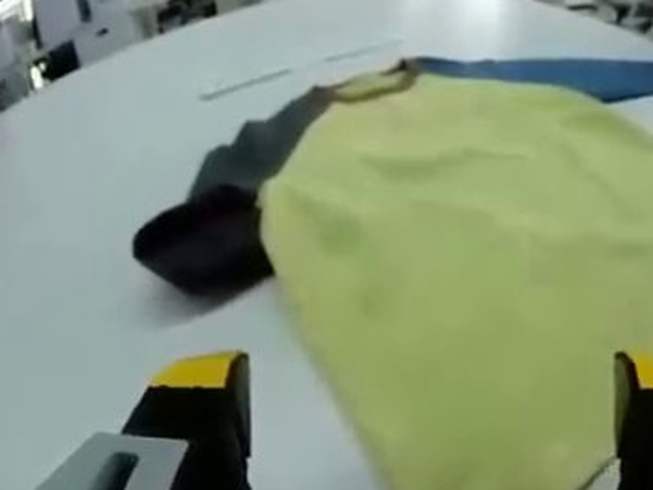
Which sits further from the lens, the surface at x=440, y=4 or the surface at x=524, y=461?
Answer: The surface at x=440, y=4 is deeper.
Which one is more distant from the lens: the surface at x=597, y=315 or the surface at x=122, y=283?
Answer: It's the surface at x=122, y=283.
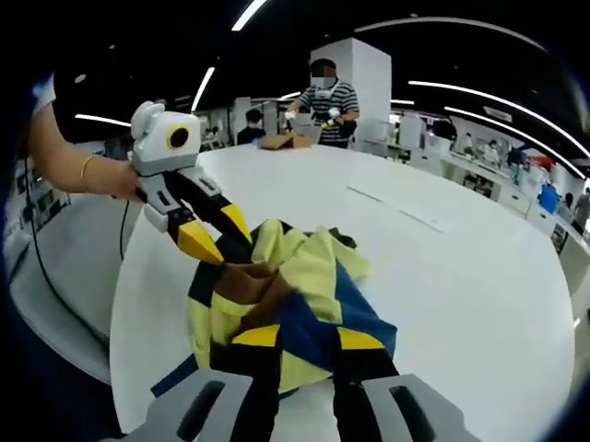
Which sits further from the lens, the striped shirt at x=324, y=97 or the garment at x=295, y=296?
Answer: The striped shirt is deeper.
Which one is more distant from the lens: the surface at x=187, y=202 or the brown box at x=284, y=140?
Answer: It's the brown box at x=284, y=140.
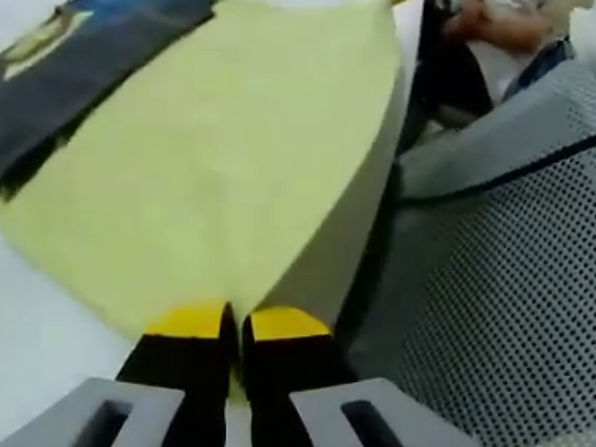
Which sits further from the lens, the surface at x=478, y=266 or the surface at x=97, y=43?
Answer: The surface at x=97, y=43 is deeper.
Which one is more distant from the lens: the dark folded garment at x=70, y=67 or the surface at x=473, y=389?
Answer: It's the dark folded garment at x=70, y=67.
